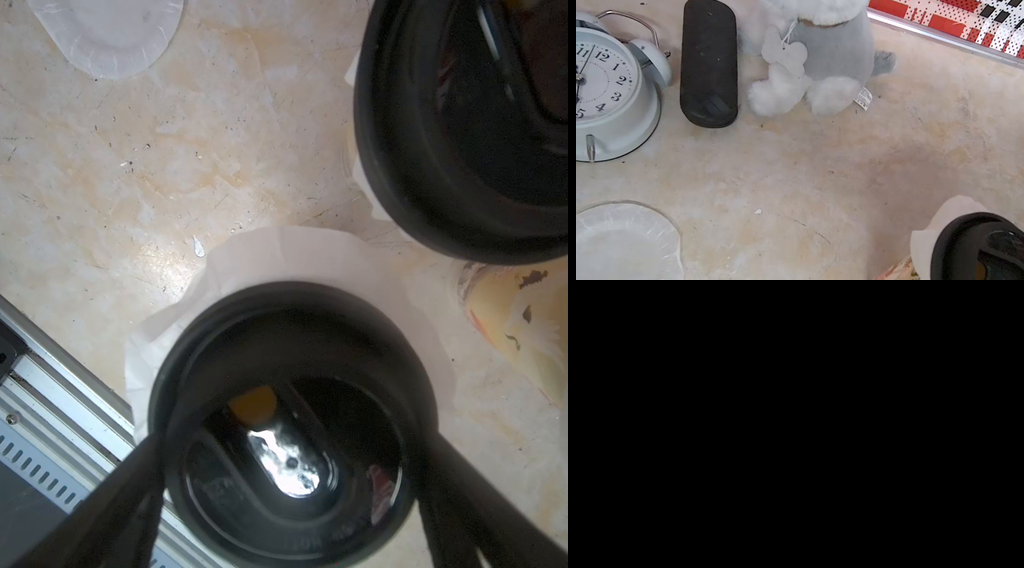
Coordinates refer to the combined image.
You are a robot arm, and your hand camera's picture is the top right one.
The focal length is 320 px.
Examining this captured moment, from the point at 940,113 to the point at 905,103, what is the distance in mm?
58

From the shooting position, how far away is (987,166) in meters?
0.448

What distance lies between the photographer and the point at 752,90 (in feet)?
1.297

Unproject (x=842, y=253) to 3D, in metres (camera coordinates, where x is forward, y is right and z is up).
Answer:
(0.353, 0.049, -0.121)

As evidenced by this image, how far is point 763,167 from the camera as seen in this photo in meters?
0.386

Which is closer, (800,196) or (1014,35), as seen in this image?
(800,196)

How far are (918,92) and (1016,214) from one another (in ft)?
0.727

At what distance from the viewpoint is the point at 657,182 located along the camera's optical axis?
35.8 centimetres

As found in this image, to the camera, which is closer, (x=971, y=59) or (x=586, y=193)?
(x=586, y=193)

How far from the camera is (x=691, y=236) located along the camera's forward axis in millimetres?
338

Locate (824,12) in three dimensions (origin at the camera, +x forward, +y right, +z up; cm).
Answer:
(30.9, 2.5, 10.5)

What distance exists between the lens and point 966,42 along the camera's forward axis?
1.893 feet

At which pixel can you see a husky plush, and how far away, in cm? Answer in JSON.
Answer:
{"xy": [819, 3], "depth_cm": 30.0}

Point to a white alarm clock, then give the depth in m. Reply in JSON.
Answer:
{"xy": [581, 94], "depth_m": 0.342}

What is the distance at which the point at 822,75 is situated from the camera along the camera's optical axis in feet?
1.244

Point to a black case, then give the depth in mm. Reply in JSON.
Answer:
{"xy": [708, 63], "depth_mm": 393}

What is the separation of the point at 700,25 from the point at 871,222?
0.962 ft

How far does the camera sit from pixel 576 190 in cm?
34.2

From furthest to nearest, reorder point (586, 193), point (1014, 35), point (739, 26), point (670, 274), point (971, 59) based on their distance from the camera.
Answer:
point (1014, 35) → point (971, 59) → point (739, 26) → point (586, 193) → point (670, 274)

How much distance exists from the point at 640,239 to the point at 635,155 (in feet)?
0.281
